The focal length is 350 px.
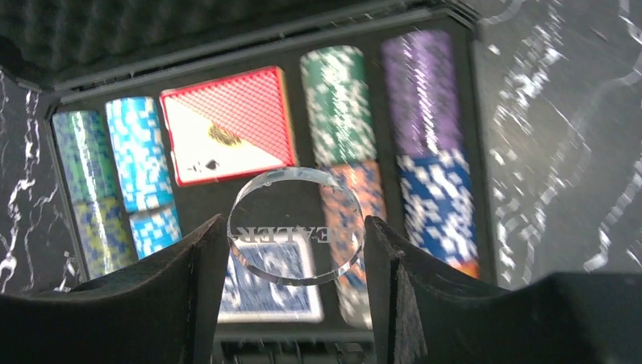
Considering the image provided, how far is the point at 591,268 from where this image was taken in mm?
253

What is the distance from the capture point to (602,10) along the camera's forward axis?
0.749 ft

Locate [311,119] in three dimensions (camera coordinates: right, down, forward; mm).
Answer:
(-6, -39, 220)

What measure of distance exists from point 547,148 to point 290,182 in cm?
20.5

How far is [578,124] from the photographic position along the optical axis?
0.241 meters

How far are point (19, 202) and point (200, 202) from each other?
0.263 m

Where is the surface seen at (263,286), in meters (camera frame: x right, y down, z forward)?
(-0.041, 0.075, 0.249)

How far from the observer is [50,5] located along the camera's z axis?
0.770 ft

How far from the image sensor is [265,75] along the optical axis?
22.5cm

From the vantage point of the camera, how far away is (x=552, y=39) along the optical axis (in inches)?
9.33

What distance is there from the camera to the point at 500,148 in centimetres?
25.5

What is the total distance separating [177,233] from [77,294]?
214 millimetres

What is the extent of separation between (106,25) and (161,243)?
161mm

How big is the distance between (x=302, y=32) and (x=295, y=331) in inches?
8.16

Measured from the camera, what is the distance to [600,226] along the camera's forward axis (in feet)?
0.814

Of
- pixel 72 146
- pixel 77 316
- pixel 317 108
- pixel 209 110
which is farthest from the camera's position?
pixel 72 146

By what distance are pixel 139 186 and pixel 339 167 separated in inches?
5.83

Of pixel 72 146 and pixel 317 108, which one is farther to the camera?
pixel 72 146

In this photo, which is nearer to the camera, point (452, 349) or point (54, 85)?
point (452, 349)

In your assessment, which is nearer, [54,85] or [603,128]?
[603,128]

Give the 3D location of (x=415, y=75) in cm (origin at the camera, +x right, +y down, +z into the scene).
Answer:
(5.3, -6.0, 19.7)

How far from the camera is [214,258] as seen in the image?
0.116 metres

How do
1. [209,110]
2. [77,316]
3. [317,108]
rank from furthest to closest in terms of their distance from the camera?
[209,110], [317,108], [77,316]
